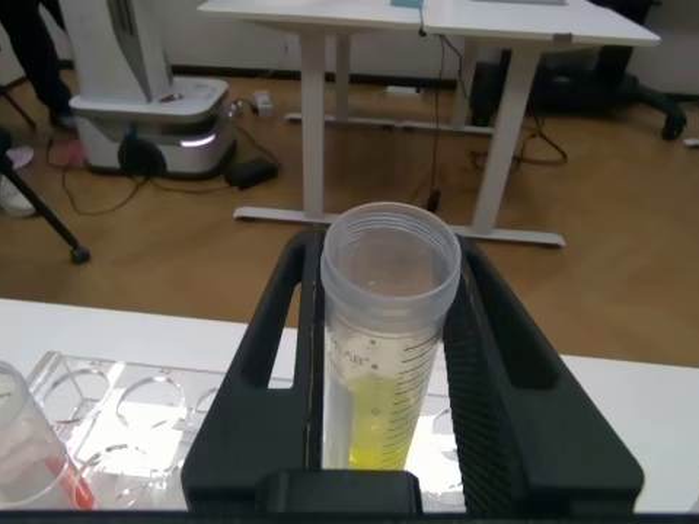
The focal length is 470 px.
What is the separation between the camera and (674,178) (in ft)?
6.958

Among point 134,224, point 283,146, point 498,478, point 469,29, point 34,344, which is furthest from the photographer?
point 283,146

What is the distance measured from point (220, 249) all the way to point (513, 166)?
1365 mm

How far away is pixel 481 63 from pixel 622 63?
2.532 feet

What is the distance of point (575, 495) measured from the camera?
0.233 feet

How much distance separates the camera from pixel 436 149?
2.254 metres

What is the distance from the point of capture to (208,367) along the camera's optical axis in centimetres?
32.7

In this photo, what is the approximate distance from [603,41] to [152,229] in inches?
58.79

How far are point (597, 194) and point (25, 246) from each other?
2193 millimetres

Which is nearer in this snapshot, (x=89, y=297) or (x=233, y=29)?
(x=89, y=297)

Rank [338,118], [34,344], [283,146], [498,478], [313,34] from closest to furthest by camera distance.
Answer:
[498,478] → [34,344] → [313,34] → [283,146] → [338,118]

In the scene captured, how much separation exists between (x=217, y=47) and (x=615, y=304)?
278.3 cm

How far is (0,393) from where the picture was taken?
0.568 feet

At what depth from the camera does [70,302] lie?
1377 mm

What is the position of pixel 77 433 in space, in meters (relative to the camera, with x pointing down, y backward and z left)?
(0.078, -0.213, 0.124)

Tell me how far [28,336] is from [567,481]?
1.247ft

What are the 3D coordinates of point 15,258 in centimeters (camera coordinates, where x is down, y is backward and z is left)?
(-1.2, -152.8, 109.8)

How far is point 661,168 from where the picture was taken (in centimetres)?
220.9

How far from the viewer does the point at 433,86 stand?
3051 millimetres

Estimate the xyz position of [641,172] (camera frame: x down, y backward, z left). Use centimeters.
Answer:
(-40.8, -216.2, -133.4)

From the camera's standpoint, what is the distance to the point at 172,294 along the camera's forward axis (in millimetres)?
1415

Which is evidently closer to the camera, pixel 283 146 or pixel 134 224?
pixel 134 224
